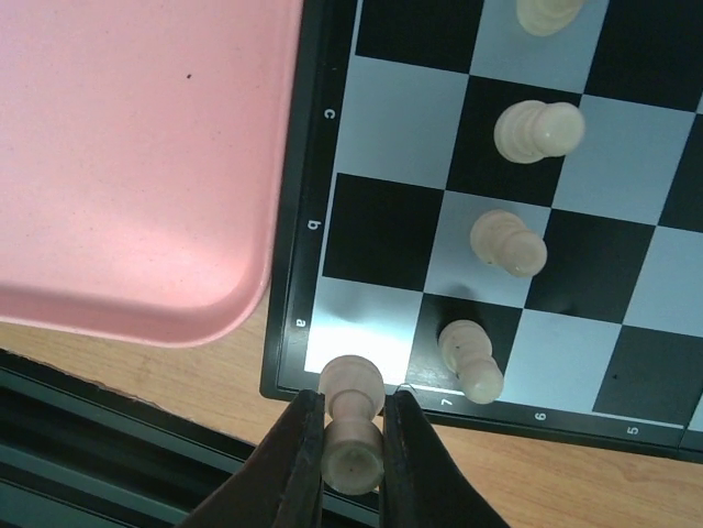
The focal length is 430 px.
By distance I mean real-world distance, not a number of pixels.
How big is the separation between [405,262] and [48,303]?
124mm

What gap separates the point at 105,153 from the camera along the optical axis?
138mm

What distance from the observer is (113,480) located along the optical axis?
177 millimetres

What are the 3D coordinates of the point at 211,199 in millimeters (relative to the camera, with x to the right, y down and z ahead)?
(-46, -21, 141)

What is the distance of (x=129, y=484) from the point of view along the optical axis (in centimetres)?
17.8

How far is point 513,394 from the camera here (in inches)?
5.55

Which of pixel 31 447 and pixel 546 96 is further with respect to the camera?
pixel 31 447

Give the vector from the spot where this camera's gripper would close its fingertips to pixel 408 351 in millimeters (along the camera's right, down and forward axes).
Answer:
(17, -6, 43)

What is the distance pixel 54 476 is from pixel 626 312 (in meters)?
0.23

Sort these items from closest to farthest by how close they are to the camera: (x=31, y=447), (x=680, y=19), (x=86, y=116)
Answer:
(x=680, y=19) < (x=86, y=116) < (x=31, y=447)

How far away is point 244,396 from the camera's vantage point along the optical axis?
162 millimetres

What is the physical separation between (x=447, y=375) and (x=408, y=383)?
0.043 ft

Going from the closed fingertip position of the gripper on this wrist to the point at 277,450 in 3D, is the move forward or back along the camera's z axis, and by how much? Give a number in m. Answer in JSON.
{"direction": "back", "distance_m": 0.032}

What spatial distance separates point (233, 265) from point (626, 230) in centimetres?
12.3

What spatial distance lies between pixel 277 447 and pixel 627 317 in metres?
0.12

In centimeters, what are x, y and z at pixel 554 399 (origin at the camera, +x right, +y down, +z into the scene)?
(6.7, 4.5, 14.1)

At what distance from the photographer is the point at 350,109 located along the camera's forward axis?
120 millimetres

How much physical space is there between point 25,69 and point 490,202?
0.15 meters

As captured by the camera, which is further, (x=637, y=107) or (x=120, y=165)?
(x=120, y=165)

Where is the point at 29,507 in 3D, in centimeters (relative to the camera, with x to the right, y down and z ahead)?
(-13.6, 10.2, 17.9)

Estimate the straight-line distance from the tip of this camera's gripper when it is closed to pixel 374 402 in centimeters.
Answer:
0.7

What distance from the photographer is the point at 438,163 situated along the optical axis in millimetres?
123

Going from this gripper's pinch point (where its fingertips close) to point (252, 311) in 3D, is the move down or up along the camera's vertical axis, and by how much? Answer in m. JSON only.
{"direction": "up", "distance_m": 0.018}

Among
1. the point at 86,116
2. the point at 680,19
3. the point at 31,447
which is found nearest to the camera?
the point at 680,19

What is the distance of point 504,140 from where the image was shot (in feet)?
0.38

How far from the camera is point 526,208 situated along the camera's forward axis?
12.5cm
